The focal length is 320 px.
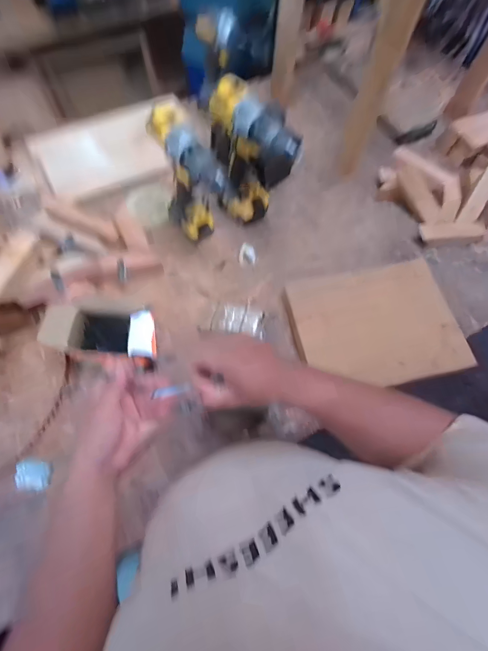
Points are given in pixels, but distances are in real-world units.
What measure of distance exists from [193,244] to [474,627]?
28.95 inches

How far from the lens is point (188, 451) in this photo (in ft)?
1.890

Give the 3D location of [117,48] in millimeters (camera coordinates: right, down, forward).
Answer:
(-591, -1288, 1559)

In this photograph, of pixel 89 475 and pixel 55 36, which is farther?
pixel 55 36

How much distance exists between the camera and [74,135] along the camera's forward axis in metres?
0.828

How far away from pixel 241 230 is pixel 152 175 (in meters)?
0.279

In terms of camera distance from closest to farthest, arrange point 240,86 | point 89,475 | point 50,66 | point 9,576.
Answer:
point 89,475, point 9,576, point 240,86, point 50,66

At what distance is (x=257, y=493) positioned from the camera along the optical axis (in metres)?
0.290

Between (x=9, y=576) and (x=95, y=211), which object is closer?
(x=9, y=576)

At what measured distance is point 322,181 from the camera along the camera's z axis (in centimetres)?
86.4

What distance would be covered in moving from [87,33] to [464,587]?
81.50 inches

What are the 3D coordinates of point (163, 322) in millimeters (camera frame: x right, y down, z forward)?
(-170, -5, 682)

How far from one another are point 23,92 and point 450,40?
1.764 metres

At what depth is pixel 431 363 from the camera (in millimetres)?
622

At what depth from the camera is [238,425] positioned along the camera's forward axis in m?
0.583

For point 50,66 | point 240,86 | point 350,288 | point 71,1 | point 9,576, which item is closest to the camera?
point 9,576

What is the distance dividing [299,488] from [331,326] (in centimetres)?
43.5

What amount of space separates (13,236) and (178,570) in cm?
67.6

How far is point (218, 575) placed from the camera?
0.227 metres

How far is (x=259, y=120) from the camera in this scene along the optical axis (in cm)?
58.5

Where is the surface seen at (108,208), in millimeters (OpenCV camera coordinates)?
(-326, -279, 790)

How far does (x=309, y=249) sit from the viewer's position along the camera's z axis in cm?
77.3

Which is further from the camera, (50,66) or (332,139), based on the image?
(50,66)
